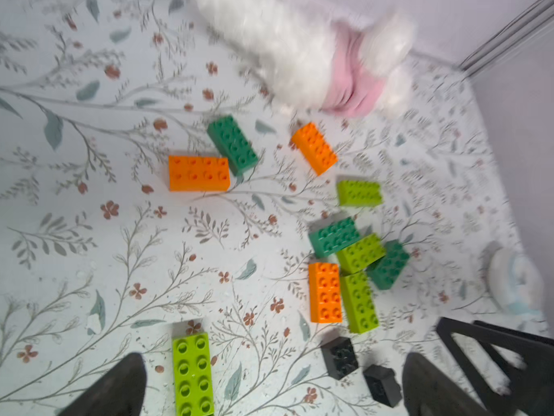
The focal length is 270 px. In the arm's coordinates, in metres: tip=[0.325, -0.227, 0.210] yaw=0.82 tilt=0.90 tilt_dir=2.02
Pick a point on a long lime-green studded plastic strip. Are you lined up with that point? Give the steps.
Long lime-green studded plastic strip: pixel (192, 376)
Spot straight below the gripper: (196, 336)
Gap right in the image: about 0.000 m
Gap up in the image: about -0.030 m
Image right, in the arm's axes = (cos(yaw), sin(yaw)) = (cos(0.82), sin(0.82)) = (0.682, 0.731)
Image up, in the arm's axes = (-sin(yaw), cos(yaw)) = (-0.731, 0.682)
Move = gap right * image right + gap up * image up = 0.000 * (0.682, 0.731) + (-0.030) * (-0.731, 0.682) = (0.022, -0.020) m
Target = tip + move = (0.325, -0.227) + (0.022, -0.020) = (0.347, -0.247) m
Length of the move = sqrt(0.022^2 + (-0.020)^2) = 0.030 m
Lined up (within 0.02 m)? 0.030 >= 0.02, so no
